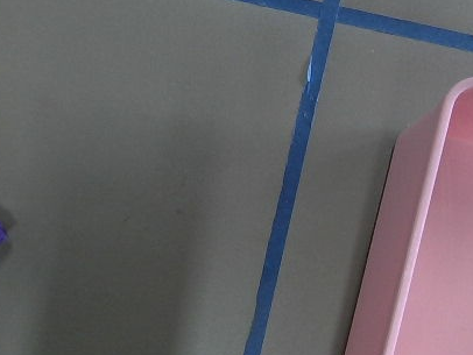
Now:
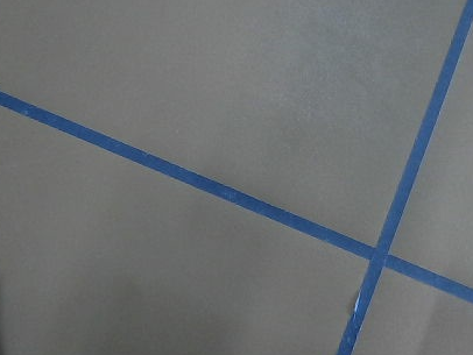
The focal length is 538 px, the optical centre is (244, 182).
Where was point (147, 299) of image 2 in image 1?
[65, 111]
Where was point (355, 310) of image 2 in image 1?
[309, 79]
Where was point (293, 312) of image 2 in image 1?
[236, 95]
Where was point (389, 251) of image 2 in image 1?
[340, 4]
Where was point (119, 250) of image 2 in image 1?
[20, 61]
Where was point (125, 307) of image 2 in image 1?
[42, 125]
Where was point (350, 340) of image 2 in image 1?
[307, 114]
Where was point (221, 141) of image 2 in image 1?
out of view
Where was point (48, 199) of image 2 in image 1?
out of view
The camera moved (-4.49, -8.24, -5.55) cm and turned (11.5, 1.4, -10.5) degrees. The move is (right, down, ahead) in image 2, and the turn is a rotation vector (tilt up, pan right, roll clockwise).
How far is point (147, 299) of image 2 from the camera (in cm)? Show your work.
Match in image 1: (65, 111)
Lens distortion: small
With the camera's turn undone = (65, 111) rotated by (-11.5, -1.4, 10.5) degrees = (59, 186)
Shift in y = 186 − 299 = -113 px
Pixels from centre = 186 − 182 = 4 px
Depth = (focal length × move down − pixels from centre × move ahead) ÷ shift = (538 × (-8.24) − 4 × (-5.55)) ÷ (-113) = (-4433.12 − (-22.2)) ÷ (-113) = -4410.92 ÷ (-113) = 39.0 cm
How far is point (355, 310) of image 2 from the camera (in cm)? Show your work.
Match in image 1: (309, 79)
Lens distortion: small
With the camera's turn undone = (309, 79) rotated by (-11.5, -1.4, 10.5) degrees = (302, 200)
Shift in y = 200 − 310 = -110 px
Pixels from centre = 200 − 182 = 18 px
Depth = (focal length × move down − pixels from centre × move ahead) ÷ shift = (538 × (-8.24) − 18 × (-5.55)) ÷ (-110) = (-4433.12 − (-99.9)) ÷ (-110) = -4333.22 ÷ (-110) = 39.4 cm
